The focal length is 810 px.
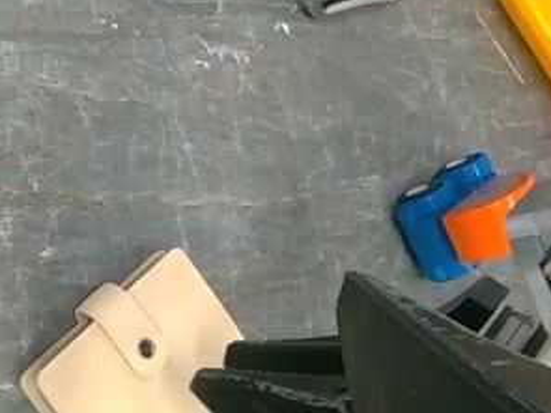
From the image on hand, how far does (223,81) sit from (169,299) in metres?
0.14

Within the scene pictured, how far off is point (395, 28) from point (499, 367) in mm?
496

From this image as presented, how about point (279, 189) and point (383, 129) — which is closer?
point (279, 189)

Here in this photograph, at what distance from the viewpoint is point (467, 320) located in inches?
11.73

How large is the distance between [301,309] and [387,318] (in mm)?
343

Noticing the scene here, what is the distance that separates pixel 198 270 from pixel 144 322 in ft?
0.20

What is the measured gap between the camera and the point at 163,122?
433mm

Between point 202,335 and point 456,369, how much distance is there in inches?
12.02

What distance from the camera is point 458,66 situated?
61.7 centimetres

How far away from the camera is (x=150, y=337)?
37.6 centimetres

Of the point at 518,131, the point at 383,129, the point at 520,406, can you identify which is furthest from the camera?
the point at 518,131

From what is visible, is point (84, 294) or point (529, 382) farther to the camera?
point (84, 294)

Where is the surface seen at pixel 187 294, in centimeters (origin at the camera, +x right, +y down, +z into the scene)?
(-4.4, 4.3, 40.0)

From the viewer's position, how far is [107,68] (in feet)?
1.36

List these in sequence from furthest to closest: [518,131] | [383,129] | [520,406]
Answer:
[518,131]
[383,129]
[520,406]

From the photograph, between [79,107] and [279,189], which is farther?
[279,189]

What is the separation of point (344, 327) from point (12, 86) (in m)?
0.28

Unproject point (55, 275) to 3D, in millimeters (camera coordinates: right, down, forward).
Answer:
(-105, 33, 373)

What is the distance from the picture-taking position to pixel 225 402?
0.33 metres

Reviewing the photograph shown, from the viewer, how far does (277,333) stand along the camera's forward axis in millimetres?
456

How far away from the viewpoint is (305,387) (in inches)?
12.17

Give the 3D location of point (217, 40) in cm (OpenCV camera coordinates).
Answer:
(-3.5, -9.6, 47.0)

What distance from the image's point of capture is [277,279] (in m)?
0.46
